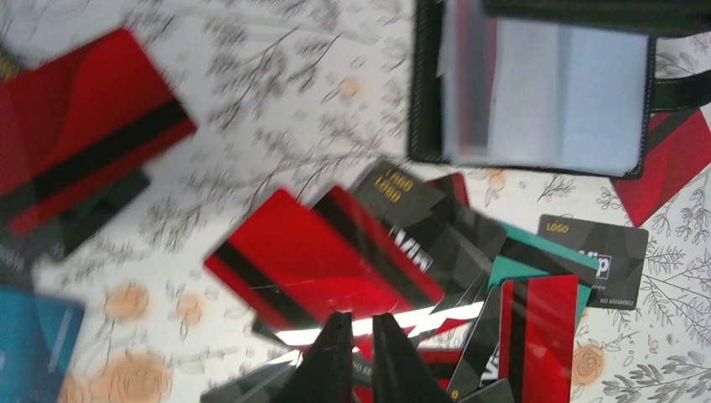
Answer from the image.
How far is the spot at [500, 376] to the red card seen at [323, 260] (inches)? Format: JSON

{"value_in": 5.1}

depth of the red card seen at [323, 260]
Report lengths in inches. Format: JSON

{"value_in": 7.2}

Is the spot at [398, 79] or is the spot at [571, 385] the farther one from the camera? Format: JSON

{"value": "spot at [571, 385]"}

